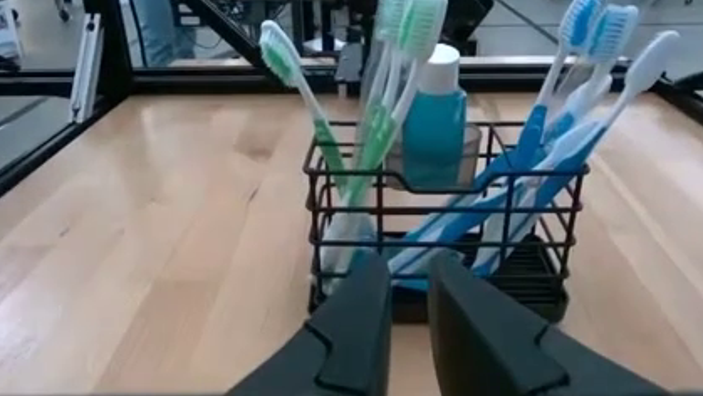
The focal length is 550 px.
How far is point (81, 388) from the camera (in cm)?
28.7
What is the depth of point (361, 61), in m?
0.779
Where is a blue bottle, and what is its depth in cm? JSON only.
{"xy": [435, 125], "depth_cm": 31.5}
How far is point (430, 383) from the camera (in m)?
0.288
